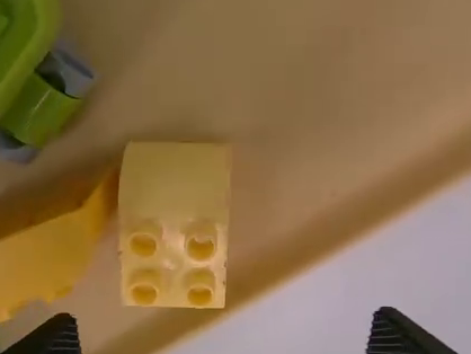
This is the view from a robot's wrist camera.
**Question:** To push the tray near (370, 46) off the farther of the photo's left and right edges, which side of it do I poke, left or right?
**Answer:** right

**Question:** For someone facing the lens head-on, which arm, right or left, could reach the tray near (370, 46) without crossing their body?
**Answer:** left

